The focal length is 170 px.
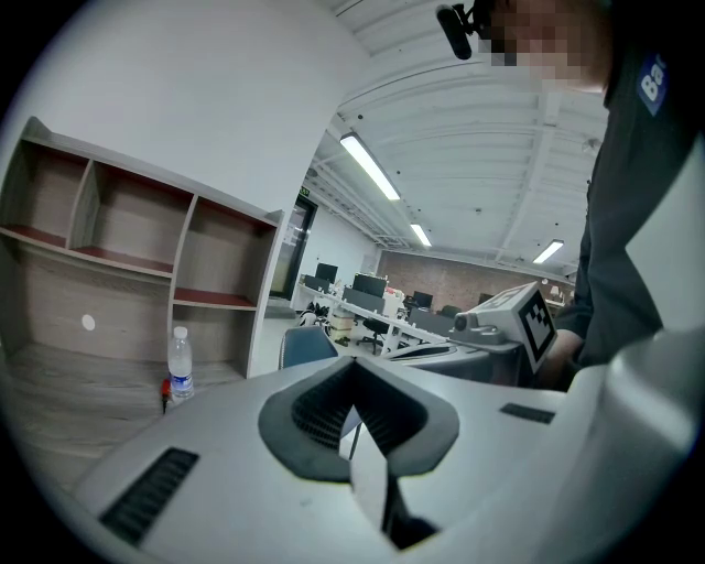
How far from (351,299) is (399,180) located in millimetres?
2092

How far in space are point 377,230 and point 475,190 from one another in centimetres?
280.6

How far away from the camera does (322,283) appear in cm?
325.5

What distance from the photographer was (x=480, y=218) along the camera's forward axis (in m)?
2.494

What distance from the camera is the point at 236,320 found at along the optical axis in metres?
0.547

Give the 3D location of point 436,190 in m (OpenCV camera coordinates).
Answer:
(1.323, -1.428, 2.253)

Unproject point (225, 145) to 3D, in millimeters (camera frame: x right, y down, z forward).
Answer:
(-411, -438, 368)

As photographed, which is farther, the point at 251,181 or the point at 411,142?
the point at 411,142

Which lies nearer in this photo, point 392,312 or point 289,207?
point 289,207

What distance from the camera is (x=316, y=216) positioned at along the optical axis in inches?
144.01

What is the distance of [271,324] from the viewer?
2828 millimetres

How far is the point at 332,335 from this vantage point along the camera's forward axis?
3012 millimetres

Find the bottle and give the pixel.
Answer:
[181, 366]

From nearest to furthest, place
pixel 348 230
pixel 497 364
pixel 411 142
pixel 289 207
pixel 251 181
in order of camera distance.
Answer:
pixel 497 364, pixel 251 181, pixel 289 207, pixel 411 142, pixel 348 230

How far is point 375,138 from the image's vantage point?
5.314ft

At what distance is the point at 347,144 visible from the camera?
134.3 cm

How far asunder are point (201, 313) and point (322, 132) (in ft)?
2.982

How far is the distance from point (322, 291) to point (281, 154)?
2835 millimetres
